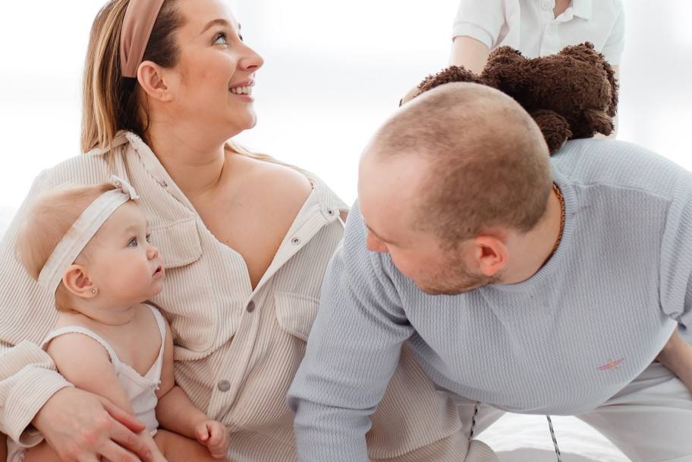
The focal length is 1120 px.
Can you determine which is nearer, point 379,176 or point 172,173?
point 379,176

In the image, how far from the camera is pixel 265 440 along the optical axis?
62.0 inches

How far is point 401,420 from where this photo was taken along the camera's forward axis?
156 cm

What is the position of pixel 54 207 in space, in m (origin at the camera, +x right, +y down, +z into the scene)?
(-0.39, -0.03, 1.48)

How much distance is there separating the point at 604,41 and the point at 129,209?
102 cm

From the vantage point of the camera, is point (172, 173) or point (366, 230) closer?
point (366, 230)

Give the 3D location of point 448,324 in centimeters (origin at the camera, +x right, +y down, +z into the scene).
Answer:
(13, 11, 141)

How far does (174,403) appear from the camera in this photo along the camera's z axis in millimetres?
1531

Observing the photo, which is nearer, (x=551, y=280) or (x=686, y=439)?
(x=551, y=280)

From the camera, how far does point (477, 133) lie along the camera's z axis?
1.21 m

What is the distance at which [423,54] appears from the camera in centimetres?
295

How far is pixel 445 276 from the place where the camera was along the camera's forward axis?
4.17 feet

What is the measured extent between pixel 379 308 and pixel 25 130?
1983 millimetres

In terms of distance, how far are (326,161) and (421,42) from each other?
41cm

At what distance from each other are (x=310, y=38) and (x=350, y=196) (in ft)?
1.52

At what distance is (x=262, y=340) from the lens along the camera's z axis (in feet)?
5.07

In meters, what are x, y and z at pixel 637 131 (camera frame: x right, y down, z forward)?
(0.74, -0.25, 2.88)

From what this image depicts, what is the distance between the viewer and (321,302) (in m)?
1.47

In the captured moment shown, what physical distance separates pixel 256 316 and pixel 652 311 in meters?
0.52

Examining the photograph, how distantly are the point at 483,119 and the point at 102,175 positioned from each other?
61 centimetres

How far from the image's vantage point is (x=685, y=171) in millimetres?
1365
